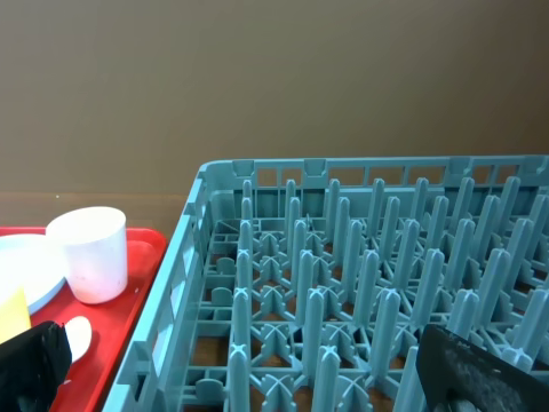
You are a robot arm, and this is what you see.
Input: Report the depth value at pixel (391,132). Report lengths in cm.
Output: The camera is 60.6 cm from pixel (391,132).
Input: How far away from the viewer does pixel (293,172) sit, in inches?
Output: Its depth is about 19.7 in.
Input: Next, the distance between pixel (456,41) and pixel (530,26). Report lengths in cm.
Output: Close to 9.6 cm.
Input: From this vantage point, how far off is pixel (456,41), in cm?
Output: Roughly 55.5 cm.
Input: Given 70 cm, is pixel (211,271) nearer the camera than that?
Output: yes
